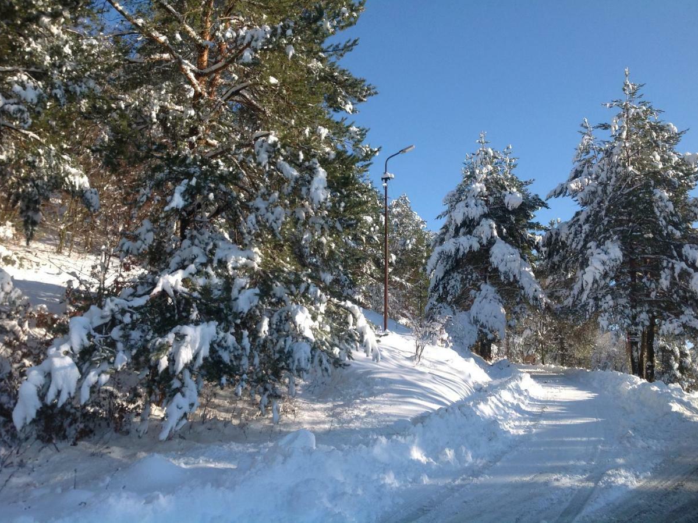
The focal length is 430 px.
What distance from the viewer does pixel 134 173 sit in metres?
8.55

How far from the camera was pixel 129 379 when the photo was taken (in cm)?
803

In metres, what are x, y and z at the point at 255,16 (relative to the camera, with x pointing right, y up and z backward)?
(-1.96, 5.11, -8.87)

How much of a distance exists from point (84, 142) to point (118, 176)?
0.82m

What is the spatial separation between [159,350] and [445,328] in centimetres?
1593

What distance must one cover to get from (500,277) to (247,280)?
17.1m

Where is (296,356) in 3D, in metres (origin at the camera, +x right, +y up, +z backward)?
(-0.78, -1.42, -6.36)

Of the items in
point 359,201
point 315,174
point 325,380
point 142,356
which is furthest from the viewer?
point 325,380

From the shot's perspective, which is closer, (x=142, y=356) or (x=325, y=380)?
(x=142, y=356)

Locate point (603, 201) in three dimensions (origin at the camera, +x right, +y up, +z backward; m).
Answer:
(11.56, 2.72, -19.33)

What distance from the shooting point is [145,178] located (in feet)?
24.4

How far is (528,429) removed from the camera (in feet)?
26.6

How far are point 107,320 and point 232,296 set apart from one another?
5.54 ft

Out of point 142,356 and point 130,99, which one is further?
point 130,99

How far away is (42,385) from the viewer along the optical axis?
481 cm

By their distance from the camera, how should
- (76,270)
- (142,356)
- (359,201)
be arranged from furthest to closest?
(76,270) → (359,201) → (142,356)

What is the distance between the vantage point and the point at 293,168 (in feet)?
25.2

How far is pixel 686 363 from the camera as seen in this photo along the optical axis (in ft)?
75.0

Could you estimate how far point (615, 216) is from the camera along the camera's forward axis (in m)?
18.5

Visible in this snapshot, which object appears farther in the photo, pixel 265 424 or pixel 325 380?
pixel 325 380

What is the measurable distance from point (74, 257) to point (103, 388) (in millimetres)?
12976

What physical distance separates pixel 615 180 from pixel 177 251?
19.4 metres

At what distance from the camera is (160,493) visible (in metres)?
4.28
